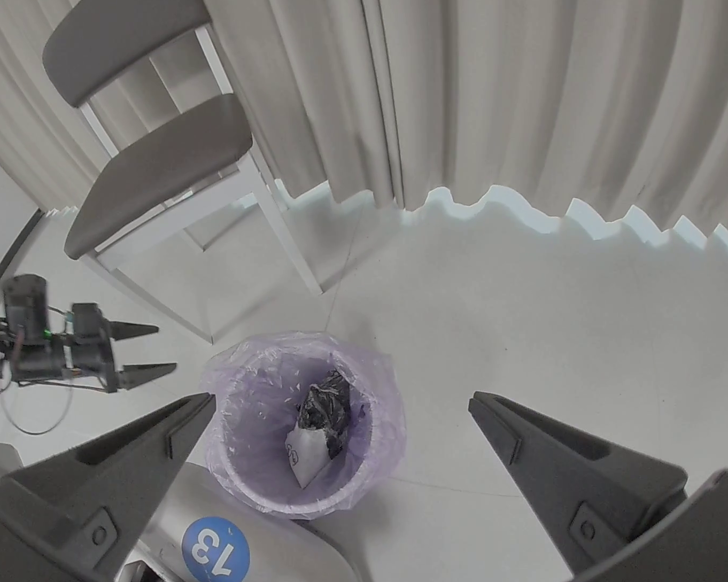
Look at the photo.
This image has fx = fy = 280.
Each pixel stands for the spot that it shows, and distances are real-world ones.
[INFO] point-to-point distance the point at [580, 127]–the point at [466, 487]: 742 mm
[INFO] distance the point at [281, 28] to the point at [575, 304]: 896 mm
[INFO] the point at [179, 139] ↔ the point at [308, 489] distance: 608 mm
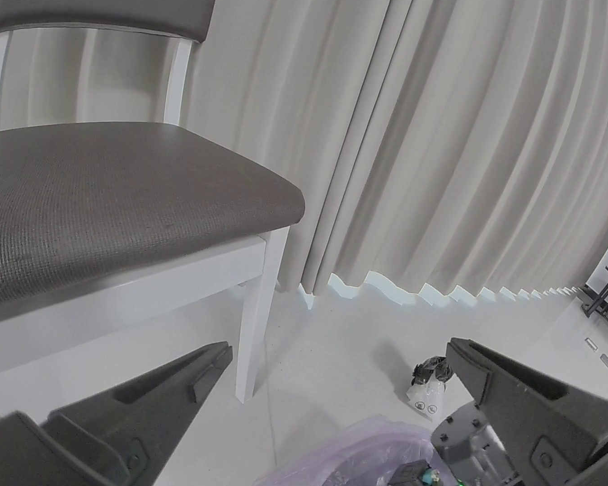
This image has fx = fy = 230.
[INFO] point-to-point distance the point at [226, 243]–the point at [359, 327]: 589 mm
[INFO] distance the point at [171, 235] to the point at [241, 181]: 87 mm
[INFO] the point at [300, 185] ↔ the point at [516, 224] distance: 881 mm
